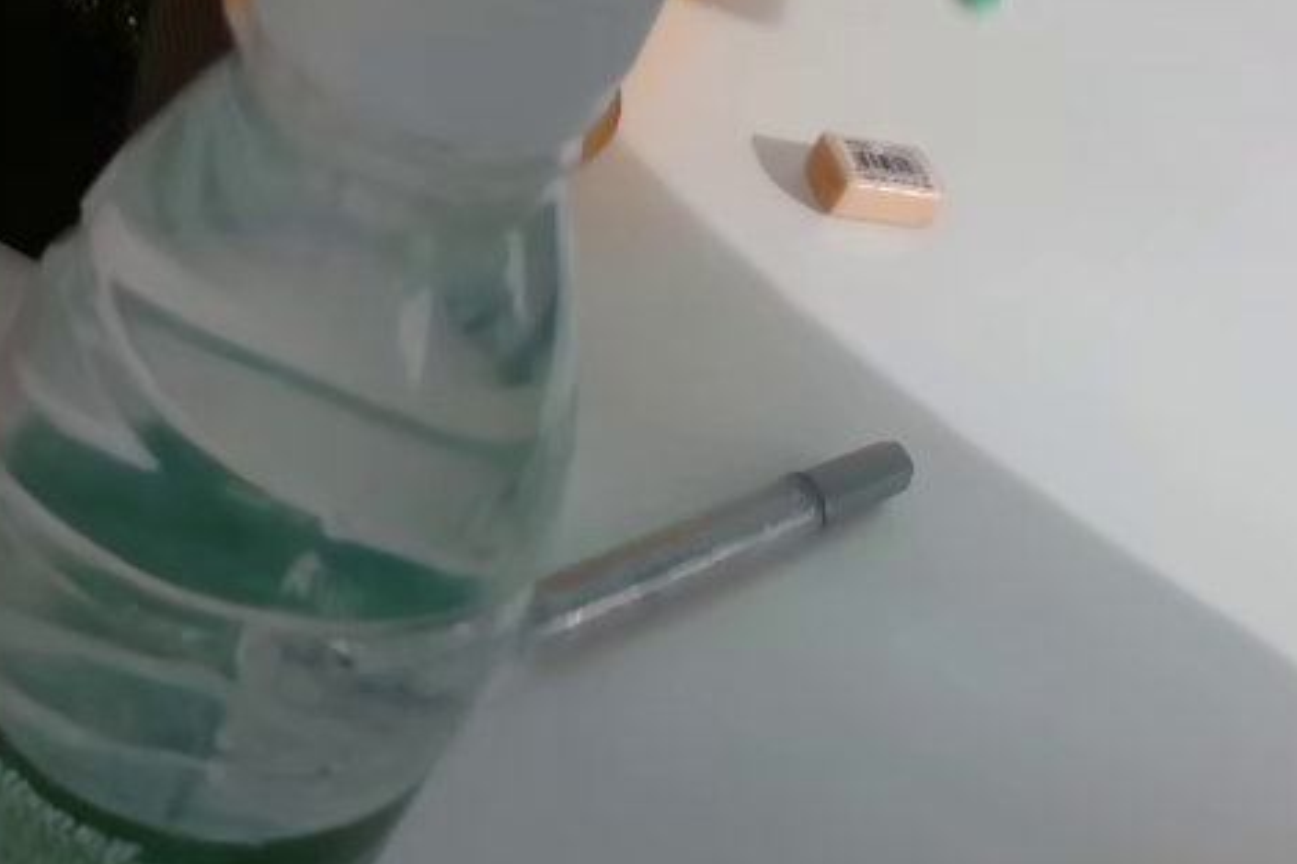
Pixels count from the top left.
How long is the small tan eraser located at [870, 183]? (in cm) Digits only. 3.5
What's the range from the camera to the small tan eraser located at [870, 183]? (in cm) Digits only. 43.5
